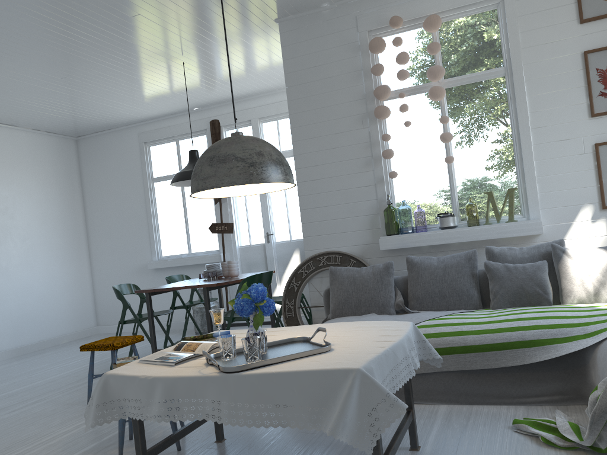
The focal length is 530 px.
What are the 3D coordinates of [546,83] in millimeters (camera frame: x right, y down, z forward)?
(2193, -1387, 4738)

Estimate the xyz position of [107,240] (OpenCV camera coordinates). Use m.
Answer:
(-3.59, 0.06, 9.62)

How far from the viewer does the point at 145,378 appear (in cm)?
253

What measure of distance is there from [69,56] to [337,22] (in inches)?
121

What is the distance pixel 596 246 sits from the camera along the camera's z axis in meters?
4.64

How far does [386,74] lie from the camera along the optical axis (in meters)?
5.34

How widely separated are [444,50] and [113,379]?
4243 millimetres

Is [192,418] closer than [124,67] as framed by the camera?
Yes

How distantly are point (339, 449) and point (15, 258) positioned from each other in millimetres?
7125

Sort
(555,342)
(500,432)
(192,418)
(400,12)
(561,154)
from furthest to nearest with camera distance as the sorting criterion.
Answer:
(400,12) → (561,154) → (555,342) → (500,432) → (192,418)

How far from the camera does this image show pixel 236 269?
6.35 meters

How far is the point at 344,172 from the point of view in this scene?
17.9ft

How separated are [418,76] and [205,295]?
10.4ft

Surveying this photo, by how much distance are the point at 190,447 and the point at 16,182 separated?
6.77 metres

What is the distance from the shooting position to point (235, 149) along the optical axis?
2.73m

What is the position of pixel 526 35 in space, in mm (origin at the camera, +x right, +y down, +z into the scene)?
(2033, -1839, 4787)

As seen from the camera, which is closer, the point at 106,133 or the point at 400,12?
the point at 400,12

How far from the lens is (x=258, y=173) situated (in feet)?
8.85

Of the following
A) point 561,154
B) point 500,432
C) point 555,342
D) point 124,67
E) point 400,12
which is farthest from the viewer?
point 124,67

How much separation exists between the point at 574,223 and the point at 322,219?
2393 mm

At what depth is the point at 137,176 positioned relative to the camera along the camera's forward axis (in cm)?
932

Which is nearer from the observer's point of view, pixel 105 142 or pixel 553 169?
pixel 553 169

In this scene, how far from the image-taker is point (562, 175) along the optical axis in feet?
15.5
